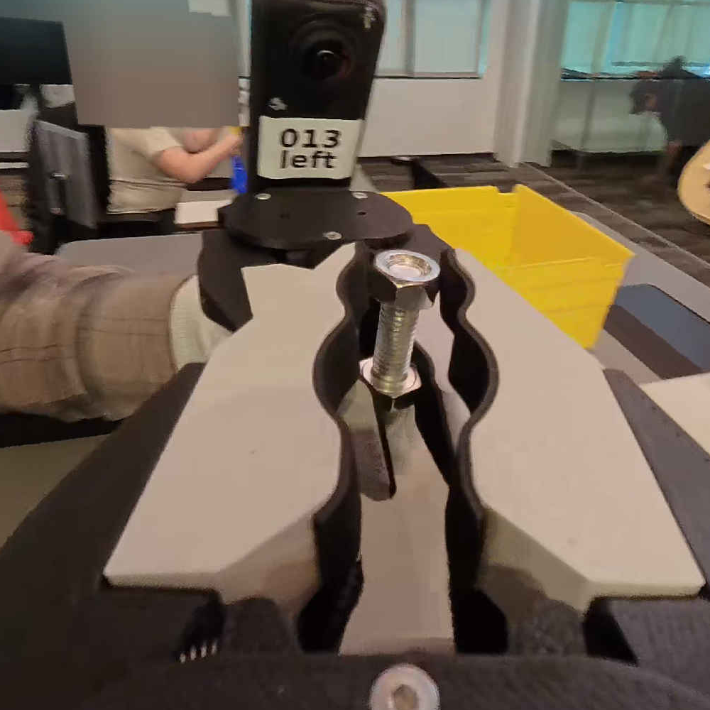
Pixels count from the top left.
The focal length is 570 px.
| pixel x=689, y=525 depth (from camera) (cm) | 7 |
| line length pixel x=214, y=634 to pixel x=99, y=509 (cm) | 2 |
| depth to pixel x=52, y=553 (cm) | 7 |
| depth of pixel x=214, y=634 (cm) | 7 |
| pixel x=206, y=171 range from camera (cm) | 230 |
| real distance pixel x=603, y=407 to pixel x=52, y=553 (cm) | 7 |
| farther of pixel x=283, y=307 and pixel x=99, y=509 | pixel x=283, y=307 |
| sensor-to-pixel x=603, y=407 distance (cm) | 8 |
